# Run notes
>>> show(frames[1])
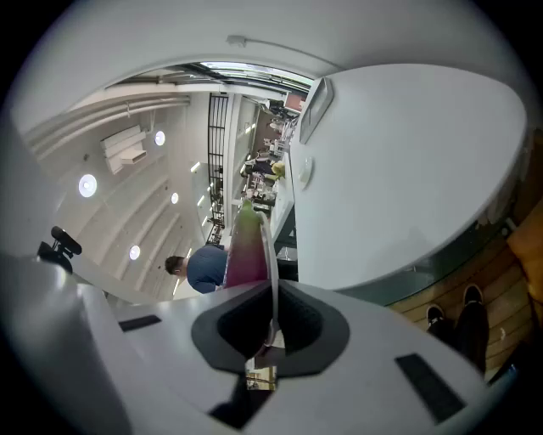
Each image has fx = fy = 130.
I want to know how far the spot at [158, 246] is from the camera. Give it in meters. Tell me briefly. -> Its depth is about 4.44 metres.
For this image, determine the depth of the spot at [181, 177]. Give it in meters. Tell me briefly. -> Approximately 5.24 metres.
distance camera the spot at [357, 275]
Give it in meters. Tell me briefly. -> I'd estimate 0.20 metres.
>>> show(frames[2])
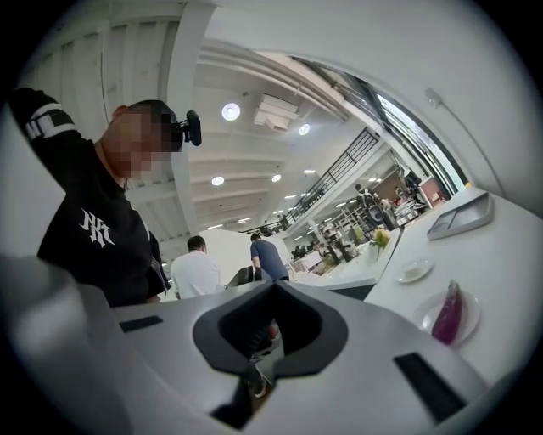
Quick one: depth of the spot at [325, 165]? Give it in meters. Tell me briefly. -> 5.65 metres or so.
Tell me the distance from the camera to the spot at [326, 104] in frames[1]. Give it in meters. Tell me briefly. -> It's roughly 0.40 metres from the lens.
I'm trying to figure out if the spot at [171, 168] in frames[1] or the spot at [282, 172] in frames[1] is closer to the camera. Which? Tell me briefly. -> The spot at [282, 172] in frames[1].
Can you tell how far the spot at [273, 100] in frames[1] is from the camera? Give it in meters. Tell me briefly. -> It's about 2.97 metres away.
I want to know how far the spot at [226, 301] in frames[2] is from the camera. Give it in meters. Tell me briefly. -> Around 0.07 metres.
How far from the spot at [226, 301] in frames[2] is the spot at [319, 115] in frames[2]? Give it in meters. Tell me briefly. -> Straight line: 6.45 metres.
